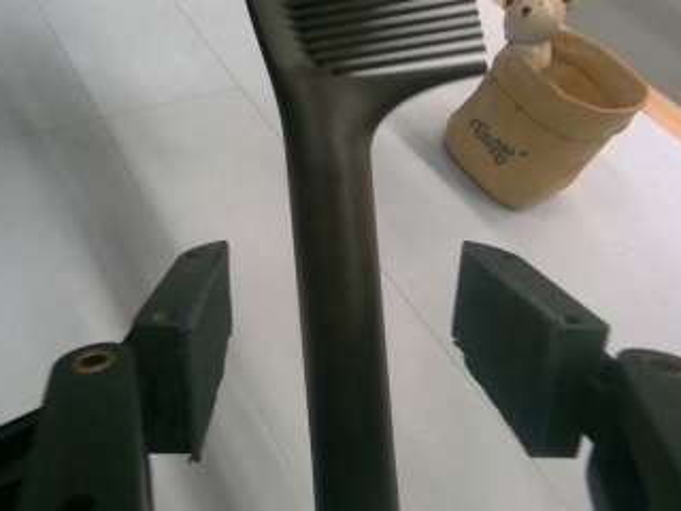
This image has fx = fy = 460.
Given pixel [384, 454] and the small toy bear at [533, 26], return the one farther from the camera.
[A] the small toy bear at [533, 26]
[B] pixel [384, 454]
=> A
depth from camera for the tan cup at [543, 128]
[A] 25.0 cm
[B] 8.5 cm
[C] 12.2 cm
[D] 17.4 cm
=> A
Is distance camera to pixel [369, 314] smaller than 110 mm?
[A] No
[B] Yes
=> B
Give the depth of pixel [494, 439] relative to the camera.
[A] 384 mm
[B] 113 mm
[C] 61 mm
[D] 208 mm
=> D
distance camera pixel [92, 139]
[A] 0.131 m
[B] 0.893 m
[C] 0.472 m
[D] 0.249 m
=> D
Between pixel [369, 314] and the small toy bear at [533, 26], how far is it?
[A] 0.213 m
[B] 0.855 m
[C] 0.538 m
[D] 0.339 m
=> A
